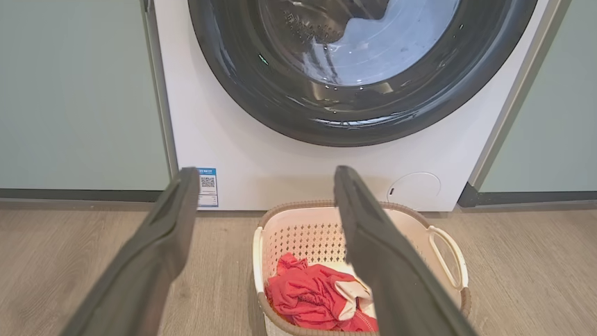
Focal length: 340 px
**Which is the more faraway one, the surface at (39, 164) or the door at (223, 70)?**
the surface at (39, 164)

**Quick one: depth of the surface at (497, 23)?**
49.4 cm

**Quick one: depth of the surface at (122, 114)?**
58.6 cm

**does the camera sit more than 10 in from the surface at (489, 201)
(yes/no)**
yes

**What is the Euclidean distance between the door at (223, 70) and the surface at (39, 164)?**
44.3 cm

